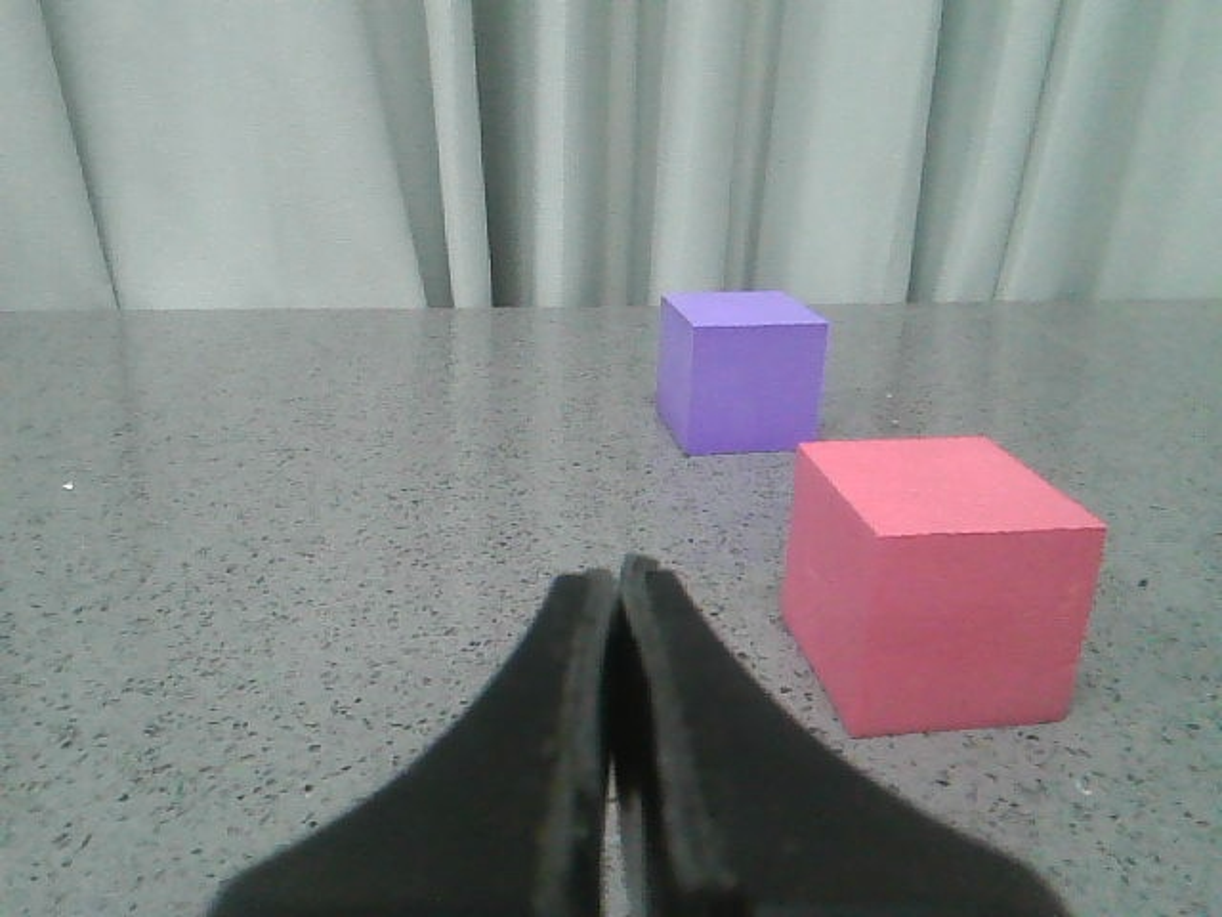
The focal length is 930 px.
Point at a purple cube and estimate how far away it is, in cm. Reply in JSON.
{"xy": [743, 369], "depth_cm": 40.2}
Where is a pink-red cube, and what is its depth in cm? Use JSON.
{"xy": [940, 575], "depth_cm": 22.9}
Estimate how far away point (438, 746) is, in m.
0.077
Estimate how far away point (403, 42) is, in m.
0.604
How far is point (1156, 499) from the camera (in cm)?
38.1
